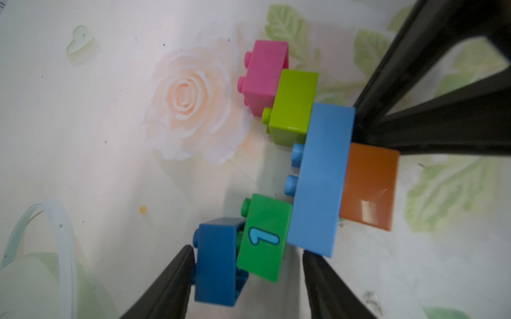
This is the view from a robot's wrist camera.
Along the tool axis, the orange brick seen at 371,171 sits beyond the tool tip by 0.5cm.
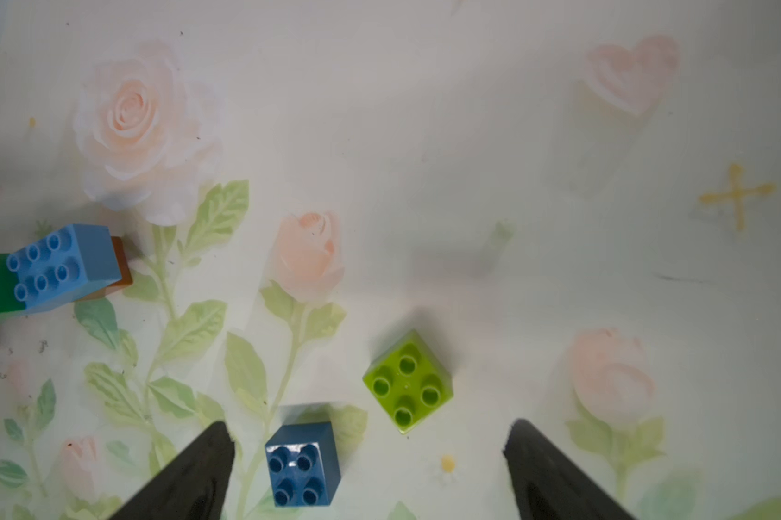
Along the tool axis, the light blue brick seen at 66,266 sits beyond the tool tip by 8.5cm.
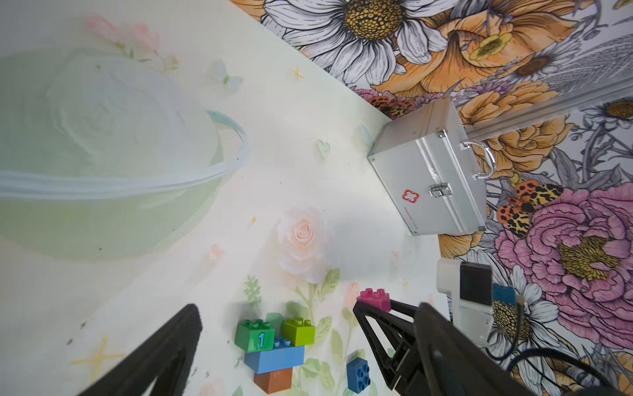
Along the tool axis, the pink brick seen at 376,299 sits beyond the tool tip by 13.0cm.
